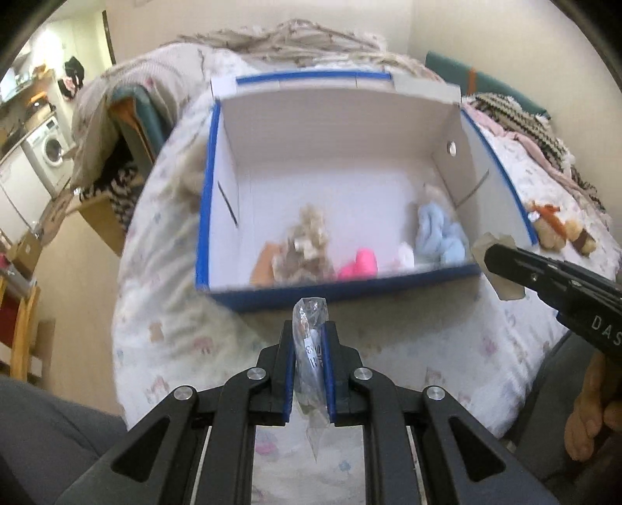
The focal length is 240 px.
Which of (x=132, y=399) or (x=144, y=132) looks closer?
(x=132, y=399)

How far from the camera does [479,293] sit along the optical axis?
26.4 cm

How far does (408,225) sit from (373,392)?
0.919 feet

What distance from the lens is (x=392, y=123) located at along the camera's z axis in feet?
0.938

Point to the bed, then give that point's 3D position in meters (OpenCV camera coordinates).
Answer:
[167, 319], at (-0.165, 0.064, 0.242)

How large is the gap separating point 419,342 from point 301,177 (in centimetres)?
26.4

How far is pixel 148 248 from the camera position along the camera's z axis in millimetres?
289

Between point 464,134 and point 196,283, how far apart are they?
373mm

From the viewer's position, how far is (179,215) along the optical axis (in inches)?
12.72

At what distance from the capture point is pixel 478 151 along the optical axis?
0.777 ft

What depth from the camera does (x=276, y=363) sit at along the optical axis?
8.5 cm

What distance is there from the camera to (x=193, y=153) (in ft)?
1.023

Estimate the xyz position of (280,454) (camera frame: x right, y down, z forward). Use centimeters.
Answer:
(-2.5, 17.1, 16.4)

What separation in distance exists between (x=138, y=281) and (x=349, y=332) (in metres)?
0.288

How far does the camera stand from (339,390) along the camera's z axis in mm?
72

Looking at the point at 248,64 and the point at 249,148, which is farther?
the point at 248,64

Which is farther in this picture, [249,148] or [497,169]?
[249,148]

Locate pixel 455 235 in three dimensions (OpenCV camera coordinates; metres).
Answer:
(0.187, -0.037, 0.264)
